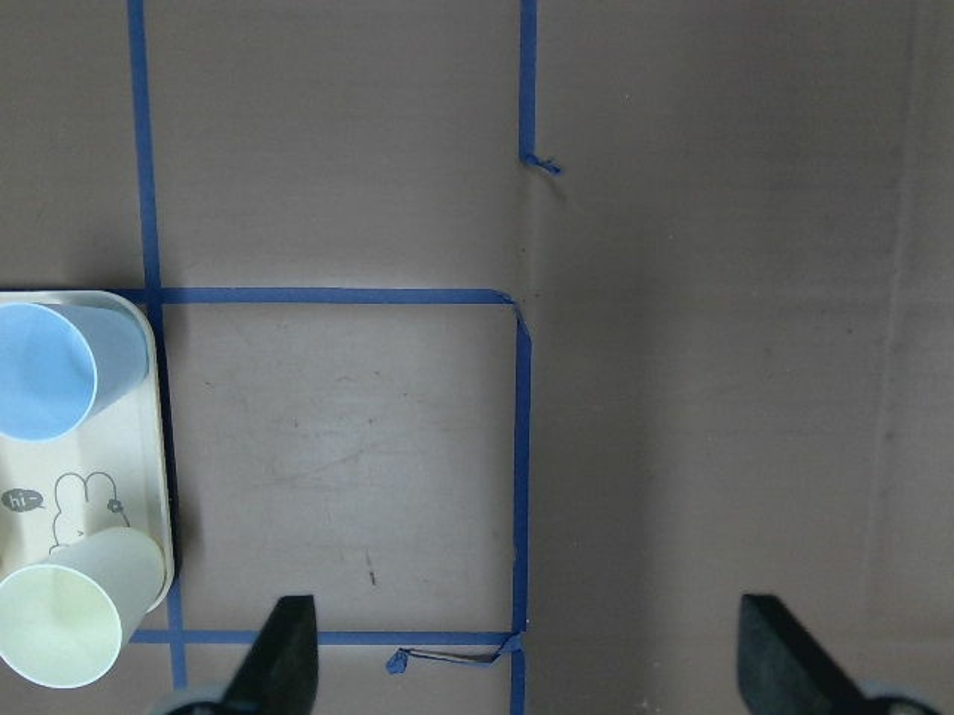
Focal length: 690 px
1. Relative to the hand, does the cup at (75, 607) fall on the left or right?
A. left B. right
A
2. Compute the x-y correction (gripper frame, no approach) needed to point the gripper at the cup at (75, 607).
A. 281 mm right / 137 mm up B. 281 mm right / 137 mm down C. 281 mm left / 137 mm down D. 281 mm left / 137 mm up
C
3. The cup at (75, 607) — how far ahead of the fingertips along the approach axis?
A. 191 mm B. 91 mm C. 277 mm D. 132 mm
C
